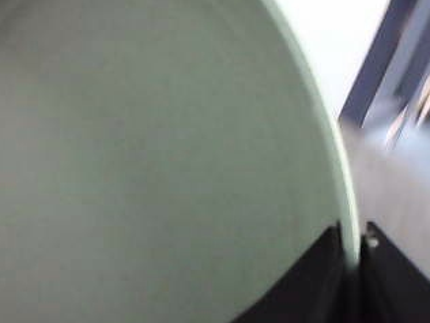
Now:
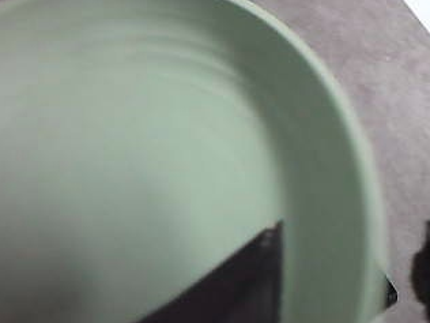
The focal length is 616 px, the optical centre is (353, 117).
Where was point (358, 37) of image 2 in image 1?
hidden
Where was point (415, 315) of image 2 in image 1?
out of view
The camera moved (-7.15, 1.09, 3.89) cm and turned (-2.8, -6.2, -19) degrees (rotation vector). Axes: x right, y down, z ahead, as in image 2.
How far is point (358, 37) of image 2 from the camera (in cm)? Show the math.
Match in image 1: hidden, so can't triangulate
Depth by eye ≈ 73.3 cm
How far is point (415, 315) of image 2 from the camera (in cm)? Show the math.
Match in image 1: out of view, so can't triangulate
Depth by eye ≈ 45.9 cm
